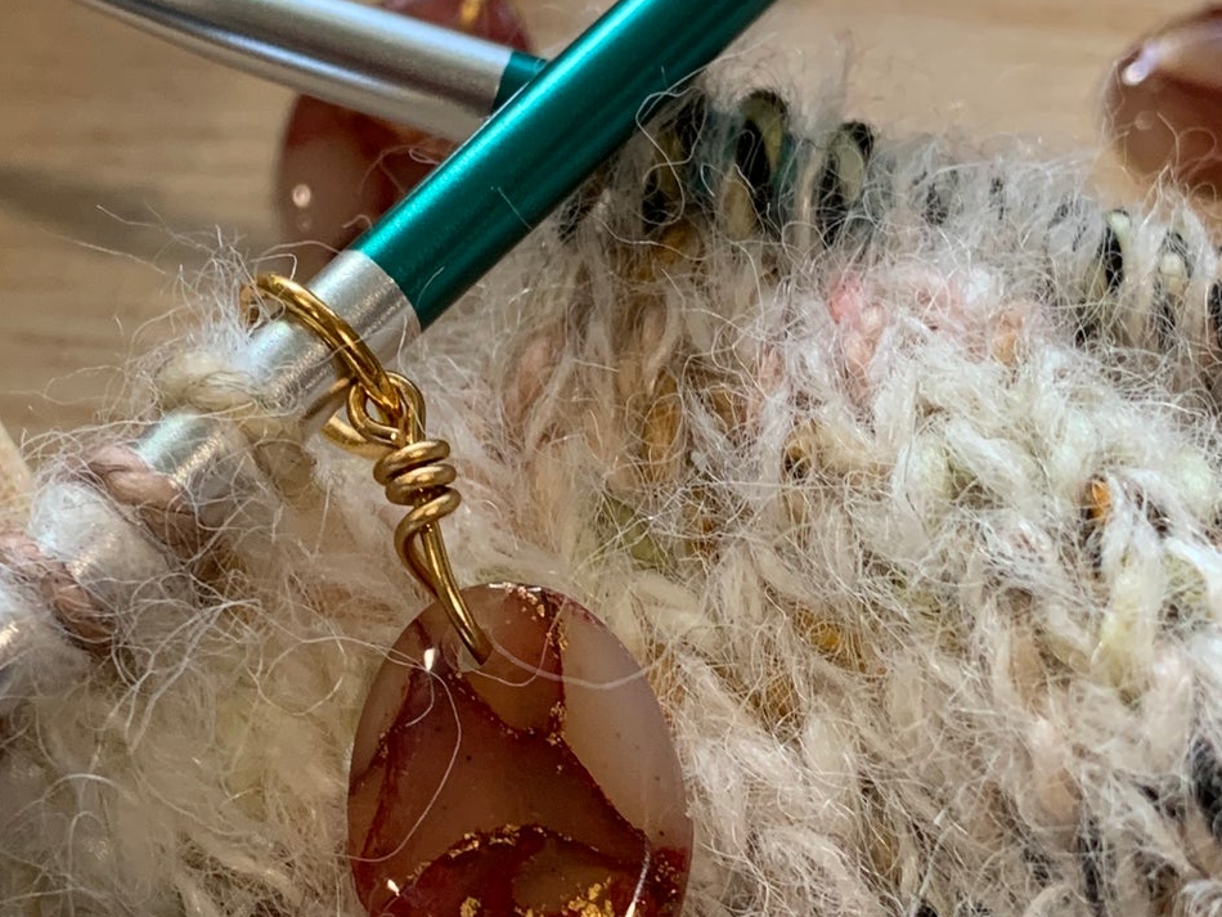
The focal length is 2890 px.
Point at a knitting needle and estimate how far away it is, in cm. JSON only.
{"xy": [645, 52], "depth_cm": 13.8}
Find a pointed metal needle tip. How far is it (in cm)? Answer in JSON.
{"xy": [265, 27], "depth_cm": 15.2}
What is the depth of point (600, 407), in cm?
13.3
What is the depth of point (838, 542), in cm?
12.5
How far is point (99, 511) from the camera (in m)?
0.123
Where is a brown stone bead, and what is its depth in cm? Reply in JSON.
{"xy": [519, 823], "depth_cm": 12.2}
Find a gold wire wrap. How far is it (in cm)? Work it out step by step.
Pixel: (390, 446)
Opposite edges: (281, 273), (489, 655)
Span in the image = sqrt((489 - 281)**2 + (655 - 273)**2) = 435 px
Actual span ~ 1.9 cm
Distance from the camera = focal length * actual span / span in the image = 2890 * 1.9 / 435 = 12.6 cm
